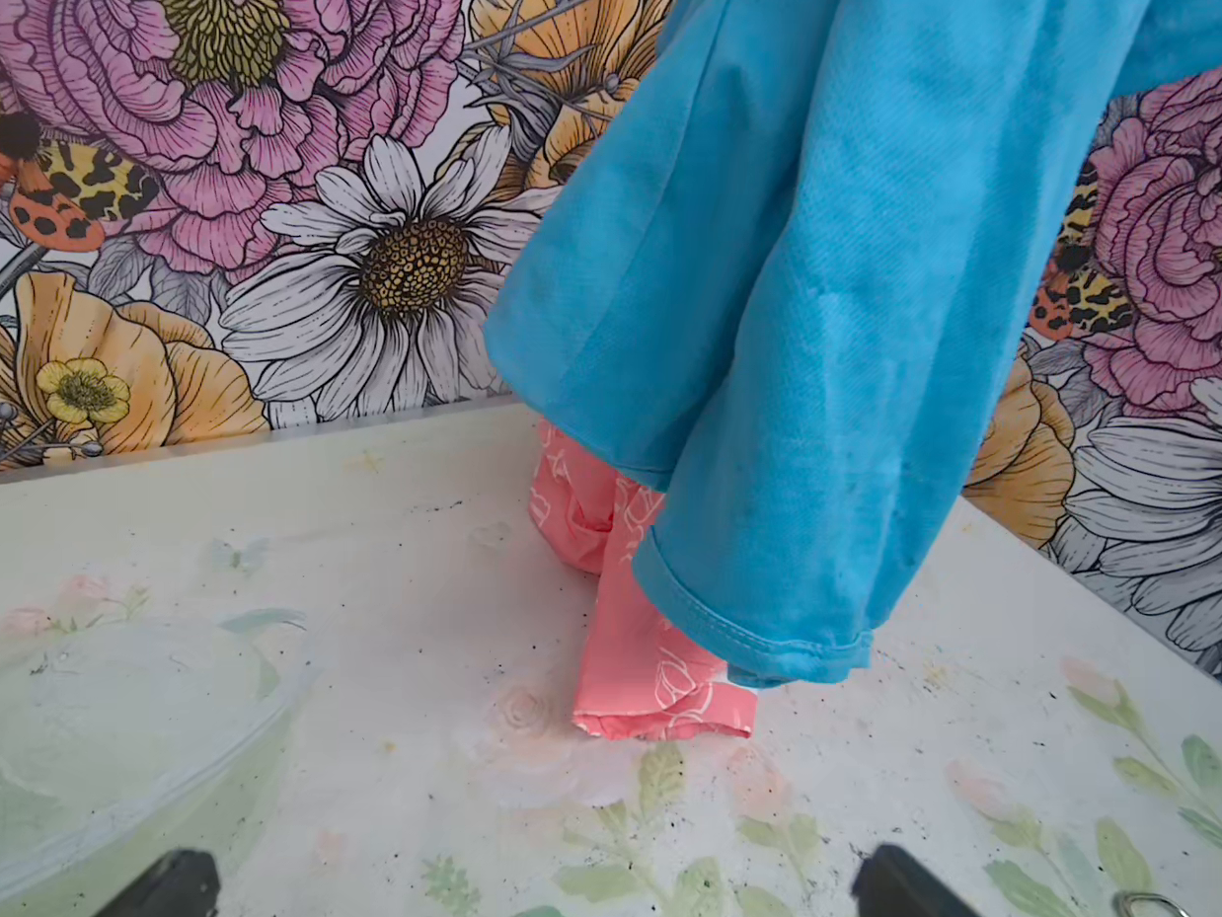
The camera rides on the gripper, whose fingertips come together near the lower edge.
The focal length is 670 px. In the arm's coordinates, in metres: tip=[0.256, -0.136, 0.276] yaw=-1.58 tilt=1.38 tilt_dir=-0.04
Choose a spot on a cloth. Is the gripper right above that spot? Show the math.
Cloth: at (823, 249)
Where the gripper would land: below the picture
Offset right in the picture ≈ 0.081 m
Offset up in the picture ≈ 0.157 m
Picture right, in the arm's axes = (cos(yaw), sin(yaw)) = (cos(-1.58), sin(-1.58)) = (-0.009, -1.000)
Picture up, in the arm's axes = (-sin(yaw), cos(yaw)) = (1.000, -0.009)
Move = offset right * picture right + offset up * picture up = 0.081 * (-0.009, -1.000) + 0.157 * (1.000, -0.009) = (0.156, -0.082) m
Target = tip + move = (0.256, -0.136) + (0.156, -0.082) = (0.412, -0.218) m
Distance to move = sqrt(0.156^2 + (-0.082)^2) = 0.176 m
Lined up (within 0.02 m)? 0.176 >= 0.02, so no
